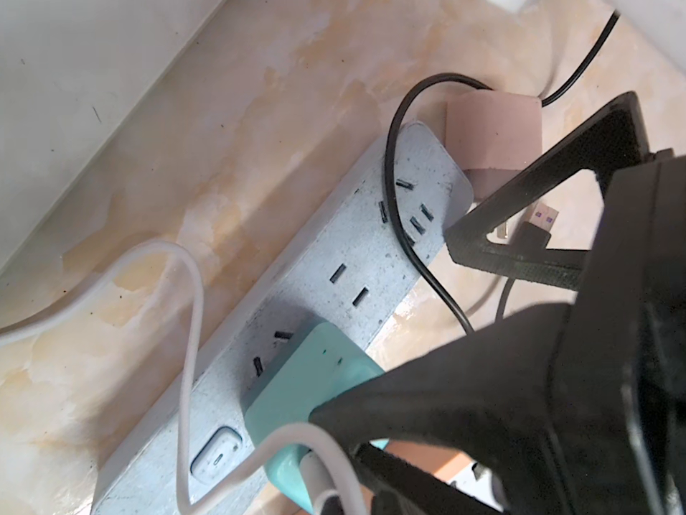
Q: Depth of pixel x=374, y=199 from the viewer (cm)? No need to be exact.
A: 18 centimetres
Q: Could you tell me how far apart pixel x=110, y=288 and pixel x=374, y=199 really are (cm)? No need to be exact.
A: 10 centimetres
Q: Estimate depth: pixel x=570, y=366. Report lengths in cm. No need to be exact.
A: 6 centimetres
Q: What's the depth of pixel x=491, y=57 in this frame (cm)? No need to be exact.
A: 24 centimetres
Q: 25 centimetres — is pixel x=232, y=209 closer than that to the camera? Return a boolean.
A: True
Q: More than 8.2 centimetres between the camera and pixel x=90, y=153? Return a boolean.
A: True
